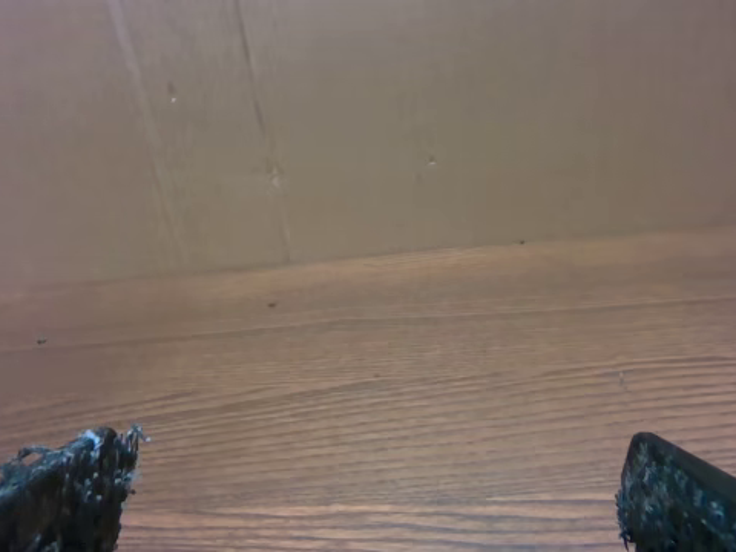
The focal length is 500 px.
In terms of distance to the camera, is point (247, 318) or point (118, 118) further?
point (118, 118)

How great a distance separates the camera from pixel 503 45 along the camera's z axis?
20.71 inches

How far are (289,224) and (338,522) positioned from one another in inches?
16.11

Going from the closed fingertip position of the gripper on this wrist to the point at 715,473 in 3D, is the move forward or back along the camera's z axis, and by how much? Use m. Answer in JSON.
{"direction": "back", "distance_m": 0.022}

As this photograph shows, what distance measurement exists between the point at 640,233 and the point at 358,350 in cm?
38.2

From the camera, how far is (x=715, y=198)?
57.3 cm

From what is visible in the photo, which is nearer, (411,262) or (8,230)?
(411,262)

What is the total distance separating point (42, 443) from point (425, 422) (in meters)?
0.303

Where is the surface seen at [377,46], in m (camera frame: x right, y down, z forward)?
(0.011, -0.250, 0.539)

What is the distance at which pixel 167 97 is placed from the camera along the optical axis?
582 millimetres

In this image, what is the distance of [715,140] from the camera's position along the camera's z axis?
0.546 m

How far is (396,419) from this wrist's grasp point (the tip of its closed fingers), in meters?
0.280

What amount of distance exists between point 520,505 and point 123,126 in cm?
58.5

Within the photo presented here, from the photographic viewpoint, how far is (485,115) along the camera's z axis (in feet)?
1.832

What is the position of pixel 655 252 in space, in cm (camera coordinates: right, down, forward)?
(32.0, -2.6, 54.1)

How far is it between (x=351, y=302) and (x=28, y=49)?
1.544 ft

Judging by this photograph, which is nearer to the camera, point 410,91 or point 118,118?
point 410,91

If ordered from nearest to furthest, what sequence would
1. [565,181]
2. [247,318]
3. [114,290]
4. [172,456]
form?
[172,456], [247,318], [565,181], [114,290]

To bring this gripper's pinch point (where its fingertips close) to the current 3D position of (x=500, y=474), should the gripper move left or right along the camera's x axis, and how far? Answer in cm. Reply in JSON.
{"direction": "right", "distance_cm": 8.0}

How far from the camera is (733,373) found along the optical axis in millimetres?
354

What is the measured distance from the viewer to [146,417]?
0.409 m

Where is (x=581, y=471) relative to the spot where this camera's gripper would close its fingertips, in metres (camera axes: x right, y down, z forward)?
(0.128, 0.085, 0.204)

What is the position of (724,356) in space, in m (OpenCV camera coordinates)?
(0.274, 0.062, 0.370)

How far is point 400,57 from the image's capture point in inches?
21.31

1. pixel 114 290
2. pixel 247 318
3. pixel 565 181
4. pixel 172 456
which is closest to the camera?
pixel 172 456

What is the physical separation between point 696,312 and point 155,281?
0.618 metres

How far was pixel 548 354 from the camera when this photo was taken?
1.333 feet
